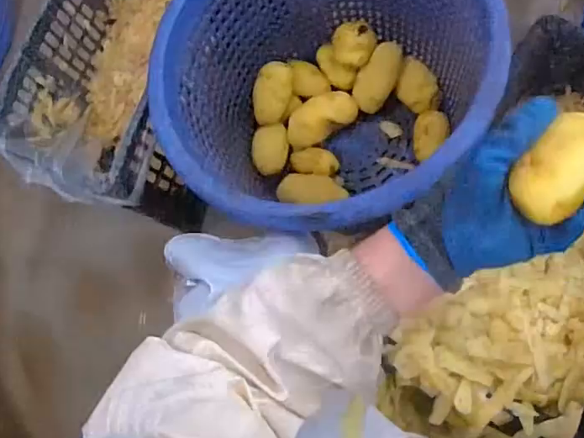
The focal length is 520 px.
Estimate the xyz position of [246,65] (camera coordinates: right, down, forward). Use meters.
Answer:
(-0.089, -0.253, 0.857)

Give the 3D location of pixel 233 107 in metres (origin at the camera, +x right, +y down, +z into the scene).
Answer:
(-0.104, -0.179, 0.851)

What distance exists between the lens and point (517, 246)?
355 millimetres

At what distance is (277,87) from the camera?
2.935ft

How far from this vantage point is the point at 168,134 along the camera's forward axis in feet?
1.993

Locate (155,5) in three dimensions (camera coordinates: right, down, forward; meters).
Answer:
(-0.312, -0.414, 0.982)

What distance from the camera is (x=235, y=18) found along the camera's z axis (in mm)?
765

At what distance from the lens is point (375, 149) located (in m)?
0.918

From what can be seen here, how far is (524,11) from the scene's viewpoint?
88.9 centimetres

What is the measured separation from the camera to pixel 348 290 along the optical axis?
1.118 feet

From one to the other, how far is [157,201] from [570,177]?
668mm

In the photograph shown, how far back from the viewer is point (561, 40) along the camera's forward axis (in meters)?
0.613

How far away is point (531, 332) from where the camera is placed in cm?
58.5
